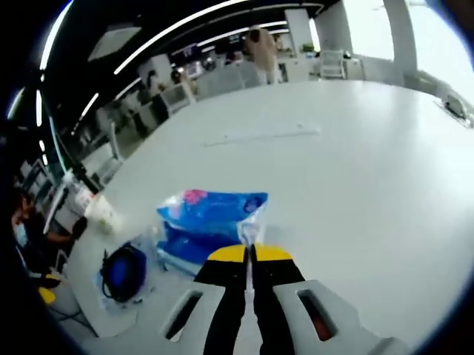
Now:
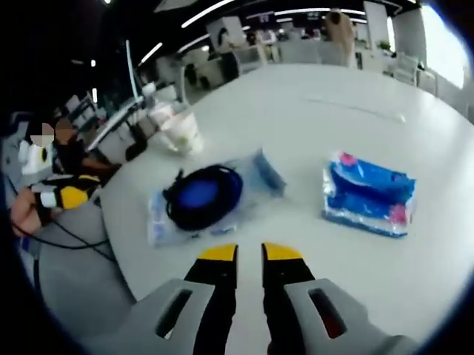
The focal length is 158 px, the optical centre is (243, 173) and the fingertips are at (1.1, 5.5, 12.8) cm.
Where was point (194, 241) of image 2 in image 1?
[125, 310]
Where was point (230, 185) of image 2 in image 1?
[137, 262]
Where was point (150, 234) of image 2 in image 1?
[101, 306]
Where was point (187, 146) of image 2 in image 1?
[107, 226]
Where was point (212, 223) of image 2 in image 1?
[131, 296]
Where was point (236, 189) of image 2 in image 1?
[141, 266]
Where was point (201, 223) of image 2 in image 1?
[124, 296]
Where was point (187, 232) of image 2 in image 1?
[120, 303]
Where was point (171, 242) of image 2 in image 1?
[114, 310]
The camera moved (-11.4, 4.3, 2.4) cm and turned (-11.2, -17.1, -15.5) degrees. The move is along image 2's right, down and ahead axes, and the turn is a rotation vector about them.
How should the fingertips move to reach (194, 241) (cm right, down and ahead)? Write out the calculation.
Same point in image 1: (125, 310)
Lens distortion: too large to triangulate
Depth: about 18.3 cm
Right of the camera: about -6.4 cm
Down from the camera: about 8.8 cm
Offset = (right, down, depth) - fingertips = (-6.4, 8.8, 18.3) - (1.1, 5.5, 12.8) = (-7.5, 3.3, 5.5) cm
Would closing now pinch that exact spot? no
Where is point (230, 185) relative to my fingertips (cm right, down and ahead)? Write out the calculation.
Same point in image 1: (137, 262)
Lens distortion: too large to triangulate
Depth: about 20.7 cm
Right of the camera = (x - centre x) * depth / focal length = (230 - 243) * 20.7 / 158 = -1.7 cm
Down from the camera = (y - centre y) * depth / focal length = (185 - 173) * 20.7 / 158 = 1.6 cm
Offset = (right, down, depth) - fingertips = (-1.7, 1.6, 20.7) - (1.1, 5.5, 12.8) = (-2.8, -3.9, 7.9) cm
Would closing now pinch that exact spot? no
